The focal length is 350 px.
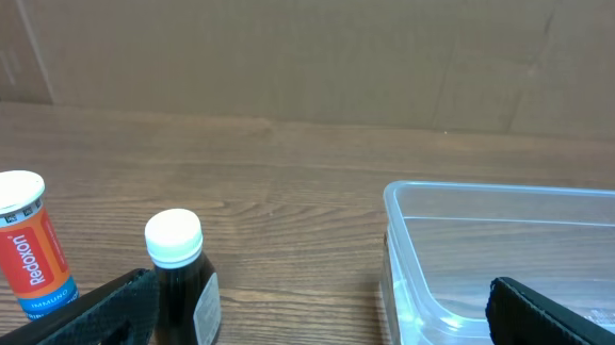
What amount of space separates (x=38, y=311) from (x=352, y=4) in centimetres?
50.6

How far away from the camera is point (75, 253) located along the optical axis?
323 millimetres

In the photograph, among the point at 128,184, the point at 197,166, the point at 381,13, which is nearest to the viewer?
the point at 128,184

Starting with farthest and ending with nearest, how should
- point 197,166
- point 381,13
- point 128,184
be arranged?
point 381,13 > point 197,166 > point 128,184

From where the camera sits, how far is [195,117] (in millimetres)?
600

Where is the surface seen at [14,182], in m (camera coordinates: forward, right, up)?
(0.184, -0.151, -0.005)

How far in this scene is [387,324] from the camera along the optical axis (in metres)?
0.275

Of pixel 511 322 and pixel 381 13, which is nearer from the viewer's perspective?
pixel 511 322

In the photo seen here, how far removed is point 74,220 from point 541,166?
62.5 centimetres

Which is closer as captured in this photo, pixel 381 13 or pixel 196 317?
pixel 196 317

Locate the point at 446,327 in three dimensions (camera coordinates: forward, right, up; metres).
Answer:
(0.169, 0.069, -0.077)

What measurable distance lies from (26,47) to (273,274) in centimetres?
56.1

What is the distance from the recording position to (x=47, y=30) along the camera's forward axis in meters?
0.544

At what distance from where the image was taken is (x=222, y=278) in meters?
0.307

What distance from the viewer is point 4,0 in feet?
1.716

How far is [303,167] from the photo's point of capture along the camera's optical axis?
0.476m

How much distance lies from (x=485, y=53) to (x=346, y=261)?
1.428ft

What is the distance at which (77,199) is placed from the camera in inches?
15.38

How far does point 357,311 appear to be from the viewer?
285 mm

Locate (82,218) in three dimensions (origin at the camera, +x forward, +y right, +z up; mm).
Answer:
(363, -231, -48)

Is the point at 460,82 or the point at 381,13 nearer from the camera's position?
the point at 381,13

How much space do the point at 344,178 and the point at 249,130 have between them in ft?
0.636

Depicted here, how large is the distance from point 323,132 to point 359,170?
0.128 m
